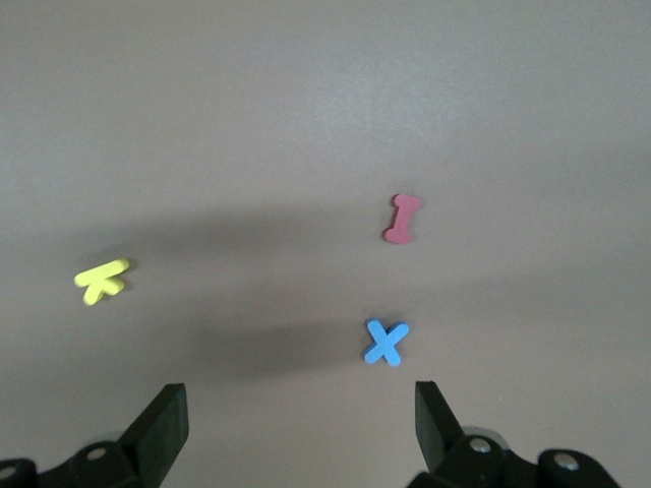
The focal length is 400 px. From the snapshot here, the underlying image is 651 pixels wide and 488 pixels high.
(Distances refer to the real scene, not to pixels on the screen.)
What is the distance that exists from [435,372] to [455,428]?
0.589ft

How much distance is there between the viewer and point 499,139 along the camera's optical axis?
0.836 feet

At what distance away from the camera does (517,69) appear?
247 millimetres

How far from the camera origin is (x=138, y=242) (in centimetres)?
25.8

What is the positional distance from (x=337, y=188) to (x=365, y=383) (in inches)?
5.59

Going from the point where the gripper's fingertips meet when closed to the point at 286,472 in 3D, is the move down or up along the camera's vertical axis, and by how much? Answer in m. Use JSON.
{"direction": "down", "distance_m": 0.112}

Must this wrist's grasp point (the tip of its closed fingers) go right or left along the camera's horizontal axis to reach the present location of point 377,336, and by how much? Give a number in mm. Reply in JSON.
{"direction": "right", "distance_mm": 45}

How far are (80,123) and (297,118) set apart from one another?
0.135 m

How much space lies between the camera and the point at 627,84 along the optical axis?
251 millimetres

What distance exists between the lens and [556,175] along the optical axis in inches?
10.26

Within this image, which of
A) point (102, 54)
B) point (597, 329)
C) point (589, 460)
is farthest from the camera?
point (597, 329)

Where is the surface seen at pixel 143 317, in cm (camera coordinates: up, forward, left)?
(-4.9, 26.8, 12.6)

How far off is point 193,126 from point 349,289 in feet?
0.479

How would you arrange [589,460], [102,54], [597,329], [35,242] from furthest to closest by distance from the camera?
1. [597,329]
2. [35,242]
3. [102,54]
4. [589,460]

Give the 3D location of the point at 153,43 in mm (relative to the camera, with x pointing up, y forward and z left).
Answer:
(122, 235, 105)

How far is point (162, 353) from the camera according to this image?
0.274 meters

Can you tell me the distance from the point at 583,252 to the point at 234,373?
0.259 metres

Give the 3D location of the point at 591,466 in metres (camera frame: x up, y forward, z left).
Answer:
(-0.053, 0.094, -0.064)

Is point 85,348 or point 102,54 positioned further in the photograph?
point 85,348

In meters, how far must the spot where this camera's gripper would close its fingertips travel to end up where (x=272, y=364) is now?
0.121

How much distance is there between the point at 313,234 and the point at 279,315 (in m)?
0.062

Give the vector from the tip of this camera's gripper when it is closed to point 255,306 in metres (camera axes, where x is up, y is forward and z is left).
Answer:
(0.018, 0.106, 0.038)

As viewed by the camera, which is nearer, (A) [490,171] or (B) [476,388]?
(A) [490,171]

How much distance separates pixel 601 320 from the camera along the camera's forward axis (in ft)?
0.928

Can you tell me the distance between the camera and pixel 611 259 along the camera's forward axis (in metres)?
0.274

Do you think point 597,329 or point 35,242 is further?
point 597,329

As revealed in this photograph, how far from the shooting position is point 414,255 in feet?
0.879
